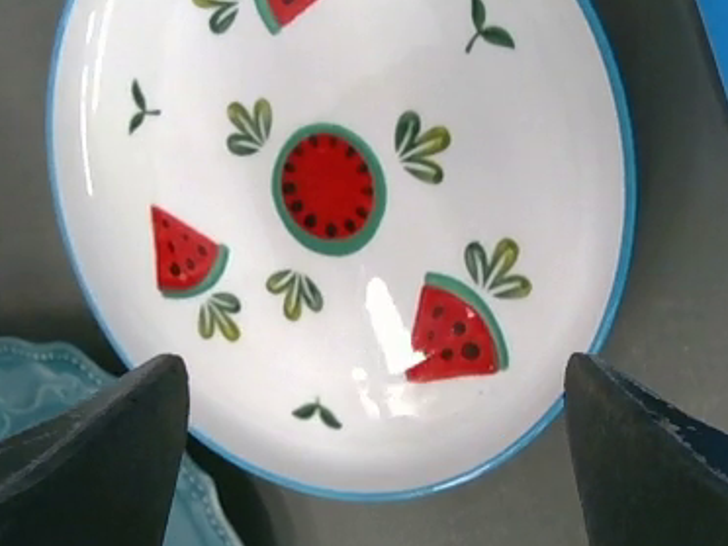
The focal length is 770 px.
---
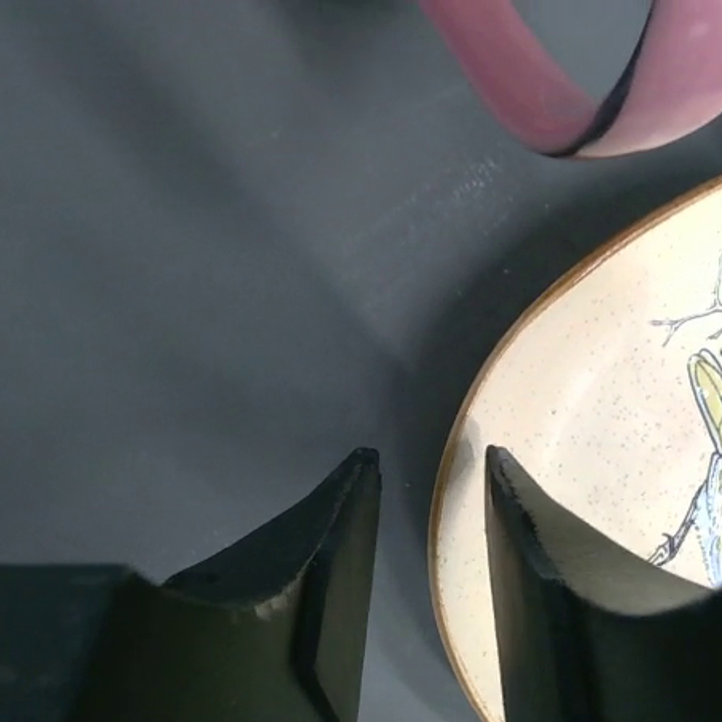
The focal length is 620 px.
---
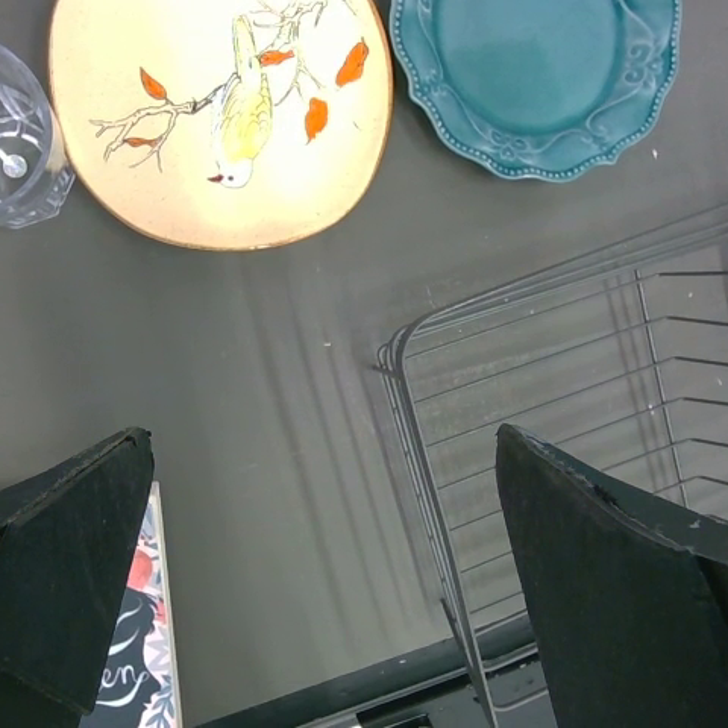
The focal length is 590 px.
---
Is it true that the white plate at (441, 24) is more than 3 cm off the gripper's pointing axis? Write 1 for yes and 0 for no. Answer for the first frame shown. 0
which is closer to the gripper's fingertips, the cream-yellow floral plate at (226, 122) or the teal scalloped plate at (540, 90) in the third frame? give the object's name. cream-yellow floral plate
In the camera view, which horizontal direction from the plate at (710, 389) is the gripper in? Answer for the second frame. left
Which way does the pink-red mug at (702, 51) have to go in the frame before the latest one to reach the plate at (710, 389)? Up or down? down
